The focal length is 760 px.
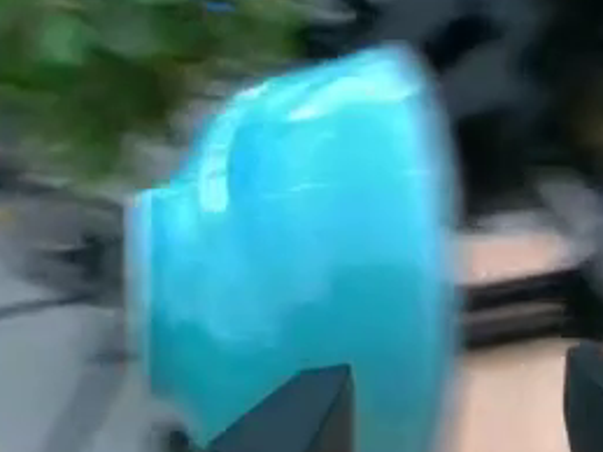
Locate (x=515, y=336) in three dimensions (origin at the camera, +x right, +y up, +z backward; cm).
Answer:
(18.0, -9.3, -61.5)

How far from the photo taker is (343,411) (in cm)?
9.1

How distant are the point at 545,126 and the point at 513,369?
1.325 feet

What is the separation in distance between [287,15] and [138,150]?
13.1cm

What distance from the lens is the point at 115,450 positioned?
2.098 meters

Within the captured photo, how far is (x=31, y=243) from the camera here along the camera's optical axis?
249.6 cm

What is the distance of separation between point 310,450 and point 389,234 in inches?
2.61

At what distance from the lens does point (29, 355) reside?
2725mm

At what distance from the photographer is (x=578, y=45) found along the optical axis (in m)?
0.224

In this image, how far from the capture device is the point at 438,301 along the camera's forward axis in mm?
135

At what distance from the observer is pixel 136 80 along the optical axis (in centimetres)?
45.1

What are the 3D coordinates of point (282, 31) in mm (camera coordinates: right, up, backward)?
(-10, 118, -464)

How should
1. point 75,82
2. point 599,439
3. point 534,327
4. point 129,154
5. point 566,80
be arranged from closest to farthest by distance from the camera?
1. point 599,439
2. point 566,80
3. point 75,82
4. point 129,154
5. point 534,327

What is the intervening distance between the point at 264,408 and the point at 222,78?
1.312 feet

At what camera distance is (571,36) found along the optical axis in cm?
22.5

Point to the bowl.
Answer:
(306,283)

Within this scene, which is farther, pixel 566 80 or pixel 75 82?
pixel 75 82
